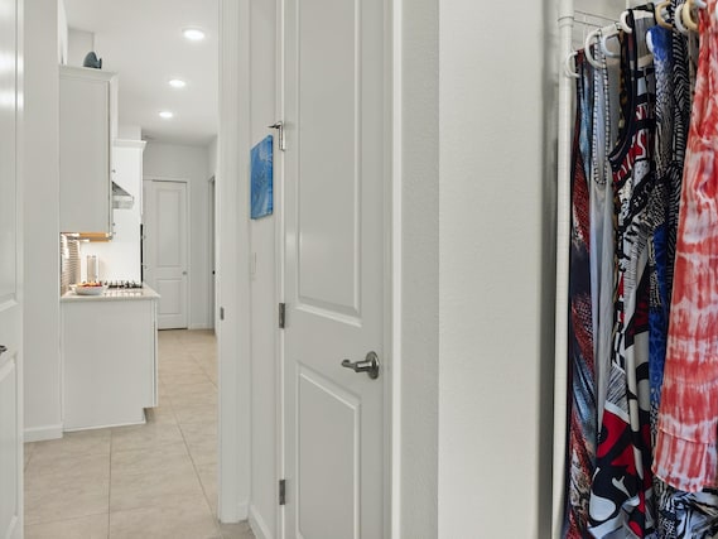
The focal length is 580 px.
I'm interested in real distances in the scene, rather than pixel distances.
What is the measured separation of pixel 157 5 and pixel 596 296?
13.7 ft

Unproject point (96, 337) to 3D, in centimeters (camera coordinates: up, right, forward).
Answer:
(-46, -178, 393)

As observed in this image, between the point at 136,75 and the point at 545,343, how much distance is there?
5.72 meters

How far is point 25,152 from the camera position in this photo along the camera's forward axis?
3.64 metres

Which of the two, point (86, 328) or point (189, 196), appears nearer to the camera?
point (86, 328)

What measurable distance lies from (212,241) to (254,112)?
709 centimetres

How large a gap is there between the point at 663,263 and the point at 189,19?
440 centimetres

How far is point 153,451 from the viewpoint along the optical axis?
3.48 m

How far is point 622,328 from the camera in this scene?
101 centimetres

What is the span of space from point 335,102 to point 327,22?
0.78 feet

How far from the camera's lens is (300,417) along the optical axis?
1808 millimetres

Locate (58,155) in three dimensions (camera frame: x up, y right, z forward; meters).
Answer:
(0.75, -1.97, 3.81)

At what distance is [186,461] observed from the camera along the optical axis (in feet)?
10.8

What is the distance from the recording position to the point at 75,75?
13.0 feet

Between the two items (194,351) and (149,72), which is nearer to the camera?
(149,72)

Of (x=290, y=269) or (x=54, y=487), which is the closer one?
(x=290, y=269)

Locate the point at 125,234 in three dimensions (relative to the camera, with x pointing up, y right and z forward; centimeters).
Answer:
(39, -255, 633)

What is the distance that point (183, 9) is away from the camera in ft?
14.1

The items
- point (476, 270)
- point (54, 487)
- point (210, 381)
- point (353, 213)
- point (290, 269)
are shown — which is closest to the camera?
point (476, 270)

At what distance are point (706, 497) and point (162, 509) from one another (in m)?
2.37

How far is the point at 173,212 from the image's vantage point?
9.03 meters

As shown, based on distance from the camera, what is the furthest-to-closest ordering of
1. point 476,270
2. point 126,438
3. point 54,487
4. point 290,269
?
point 126,438
point 54,487
point 290,269
point 476,270

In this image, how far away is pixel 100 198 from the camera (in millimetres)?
4061
